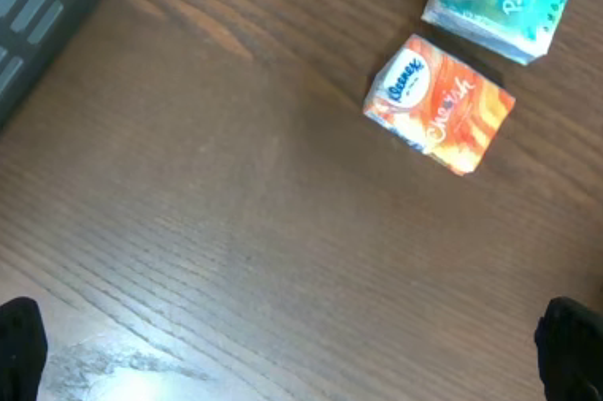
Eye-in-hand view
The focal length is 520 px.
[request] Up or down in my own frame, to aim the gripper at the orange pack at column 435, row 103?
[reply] down
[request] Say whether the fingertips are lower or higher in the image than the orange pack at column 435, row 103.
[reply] lower
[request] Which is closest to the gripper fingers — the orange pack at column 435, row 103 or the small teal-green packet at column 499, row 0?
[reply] the orange pack
